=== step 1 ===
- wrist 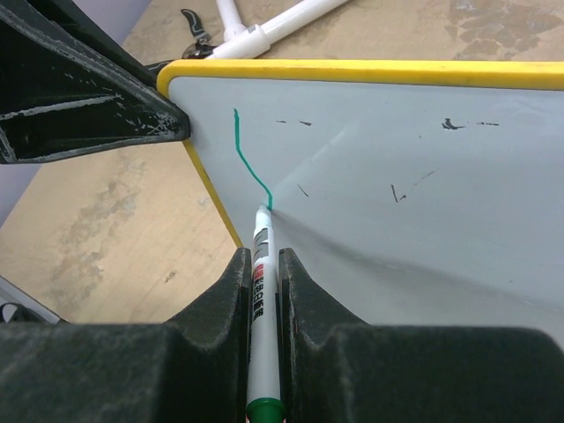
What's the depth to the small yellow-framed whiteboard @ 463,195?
Close to 0.136 metres.
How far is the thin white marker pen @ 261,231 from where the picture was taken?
Estimated at 0.172 metres.
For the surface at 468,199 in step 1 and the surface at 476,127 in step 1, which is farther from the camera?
The surface at 468,199 in step 1.
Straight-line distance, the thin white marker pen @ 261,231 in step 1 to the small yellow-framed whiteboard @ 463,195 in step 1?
That's roughly 0.083 metres.
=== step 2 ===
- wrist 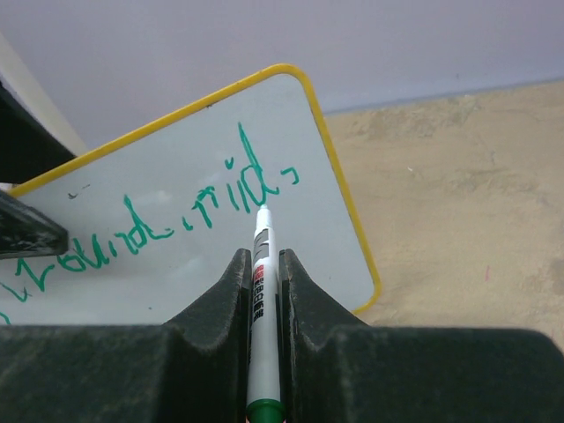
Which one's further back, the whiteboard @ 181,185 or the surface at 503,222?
I'd go with the surface at 503,222.
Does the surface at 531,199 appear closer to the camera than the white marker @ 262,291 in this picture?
no
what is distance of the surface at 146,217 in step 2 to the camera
About 0.237 metres.
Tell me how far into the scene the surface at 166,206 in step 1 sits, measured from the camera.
Somewhere near 0.439 metres.
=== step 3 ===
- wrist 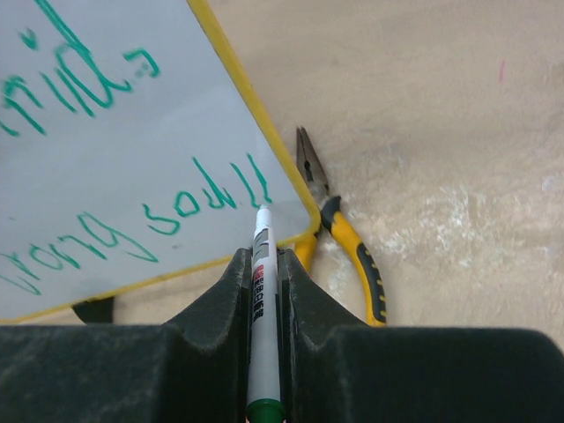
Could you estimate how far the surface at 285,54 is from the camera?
Estimated at 0.340 metres.
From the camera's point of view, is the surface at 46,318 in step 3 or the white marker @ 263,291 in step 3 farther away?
the surface at 46,318 in step 3
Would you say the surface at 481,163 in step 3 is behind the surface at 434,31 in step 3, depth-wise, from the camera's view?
no
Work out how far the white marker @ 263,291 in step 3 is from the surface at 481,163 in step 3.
Estimated: 0.196 metres.
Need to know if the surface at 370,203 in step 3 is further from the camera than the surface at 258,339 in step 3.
yes
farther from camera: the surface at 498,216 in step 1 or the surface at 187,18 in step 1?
My answer is the surface at 187,18 in step 1.
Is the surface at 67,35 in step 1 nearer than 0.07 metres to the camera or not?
no
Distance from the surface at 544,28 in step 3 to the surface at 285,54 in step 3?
~0.192 metres
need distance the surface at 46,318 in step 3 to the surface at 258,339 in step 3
Close to 0.310 metres.
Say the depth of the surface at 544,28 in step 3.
The depth is 0.269 metres.
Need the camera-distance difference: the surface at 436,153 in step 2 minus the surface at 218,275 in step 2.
My estimate is 0.203 metres.
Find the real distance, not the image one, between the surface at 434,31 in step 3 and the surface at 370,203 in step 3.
I'd say 0.148 metres.
